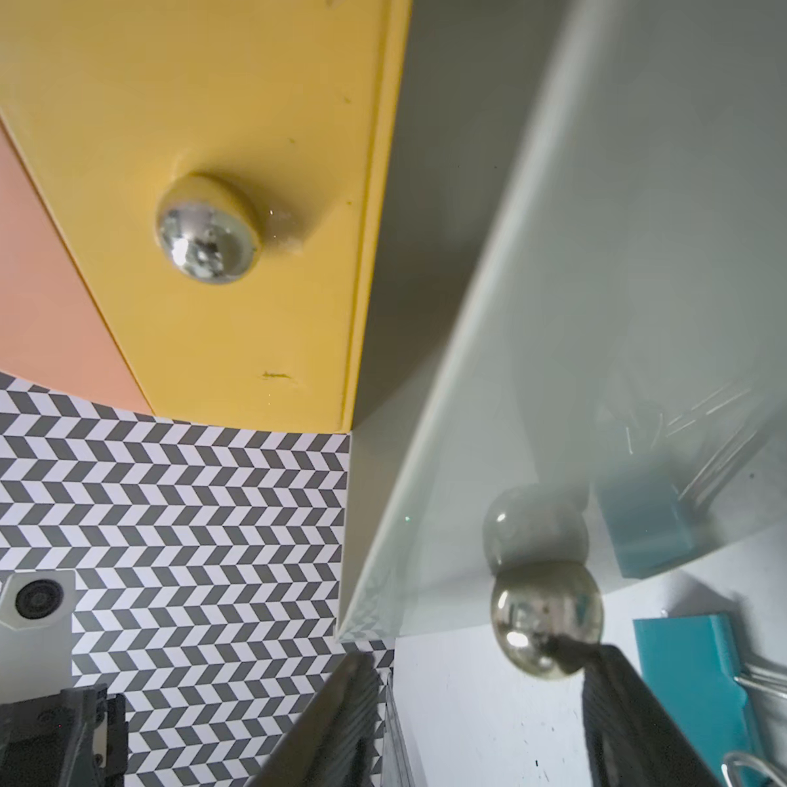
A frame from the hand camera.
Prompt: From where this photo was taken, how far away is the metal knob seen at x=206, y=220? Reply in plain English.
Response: Relative to the camera, the metal knob seen at x=206, y=220 sits at a depth of 0.086m.

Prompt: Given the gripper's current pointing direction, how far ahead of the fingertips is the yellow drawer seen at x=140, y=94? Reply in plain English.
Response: In the gripper's forward direction, the gap from the tips to the yellow drawer seen at x=140, y=94 measures 0.026m.

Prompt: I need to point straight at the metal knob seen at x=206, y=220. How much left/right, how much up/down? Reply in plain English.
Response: The in-plane displacement between the gripper axis and the metal knob seen at x=206, y=220 amounts to 0.051m left and 0.080m up.

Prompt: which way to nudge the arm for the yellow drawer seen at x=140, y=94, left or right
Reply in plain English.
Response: The yellow drawer seen at x=140, y=94 lies to the gripper's left.

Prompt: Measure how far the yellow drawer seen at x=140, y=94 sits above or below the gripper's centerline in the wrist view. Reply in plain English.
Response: The up/down move of the end effector in its own frame that lines it up with the yellow drawer seen at x=140, y=94 is 0.099m up.

